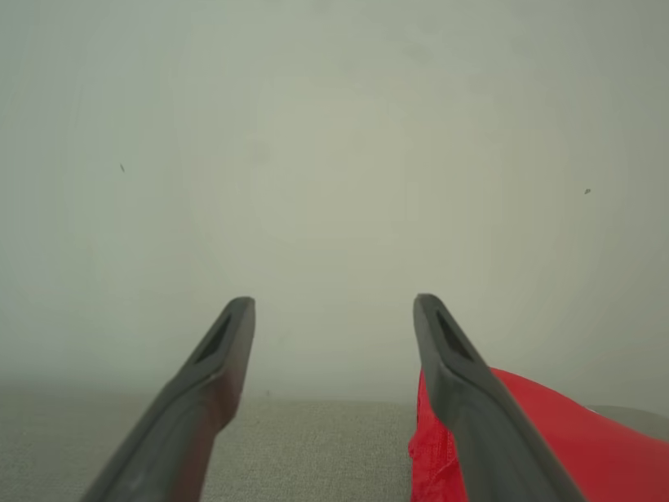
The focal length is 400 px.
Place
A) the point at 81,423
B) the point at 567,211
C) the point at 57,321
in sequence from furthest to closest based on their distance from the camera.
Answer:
the point at 57,321 → the point at 567,211 → the point at 81,423

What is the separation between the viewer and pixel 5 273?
549mm

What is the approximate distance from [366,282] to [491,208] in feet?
0.556

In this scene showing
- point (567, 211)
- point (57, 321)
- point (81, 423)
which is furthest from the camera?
point (57, 321)

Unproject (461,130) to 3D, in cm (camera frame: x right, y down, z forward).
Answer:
(13.8, -13.1, 43.4)

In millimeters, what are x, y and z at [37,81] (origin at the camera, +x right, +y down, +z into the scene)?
(-344, -197, 471)

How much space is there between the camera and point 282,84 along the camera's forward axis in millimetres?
441

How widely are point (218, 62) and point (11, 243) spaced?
37.2cm

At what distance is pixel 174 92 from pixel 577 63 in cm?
42.9

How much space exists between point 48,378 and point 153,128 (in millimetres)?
413

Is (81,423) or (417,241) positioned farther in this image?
(417,241)

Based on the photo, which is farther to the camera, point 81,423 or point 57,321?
point 57,321

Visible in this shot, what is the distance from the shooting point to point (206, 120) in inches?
18.08

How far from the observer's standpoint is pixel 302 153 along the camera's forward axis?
46.0 cm

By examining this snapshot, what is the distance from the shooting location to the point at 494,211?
1.493 ft

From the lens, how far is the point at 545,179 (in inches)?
17.27

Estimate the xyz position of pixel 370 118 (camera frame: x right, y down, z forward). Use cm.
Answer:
(4.0, -14.4, 44.1)

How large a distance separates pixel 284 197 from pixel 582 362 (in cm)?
42.7

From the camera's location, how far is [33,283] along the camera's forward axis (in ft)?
1.802

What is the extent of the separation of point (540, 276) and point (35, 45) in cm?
64.0

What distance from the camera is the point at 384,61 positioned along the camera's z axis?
42.3 cm

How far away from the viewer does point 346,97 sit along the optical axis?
437 millimetres
